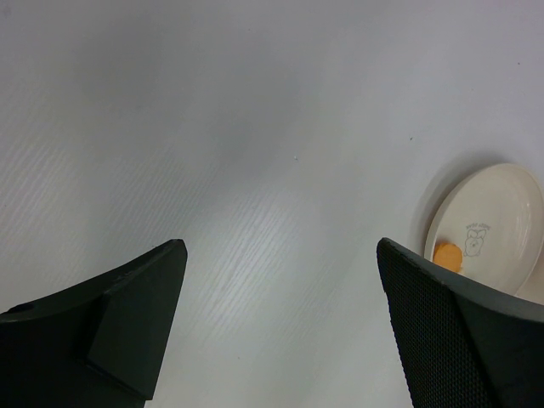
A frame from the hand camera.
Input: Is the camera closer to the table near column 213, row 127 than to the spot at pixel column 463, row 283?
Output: no
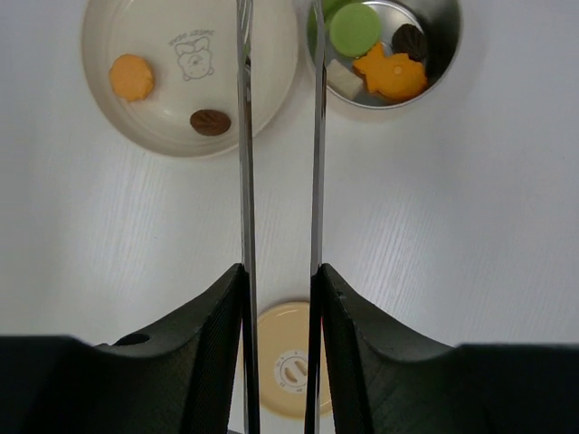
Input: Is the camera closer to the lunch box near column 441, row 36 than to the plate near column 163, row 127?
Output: yes
